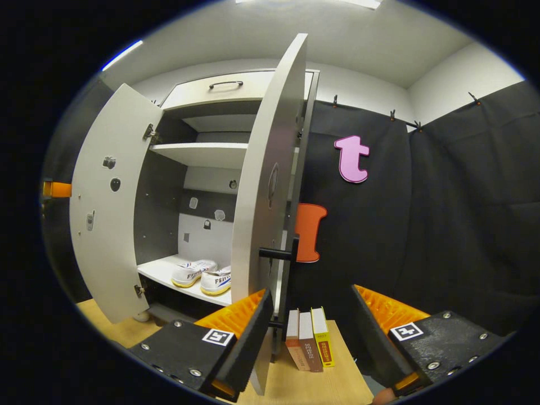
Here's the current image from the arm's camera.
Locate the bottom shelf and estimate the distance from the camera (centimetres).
(x=161, y=270), 54 centimetres
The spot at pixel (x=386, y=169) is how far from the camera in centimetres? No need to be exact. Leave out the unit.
73
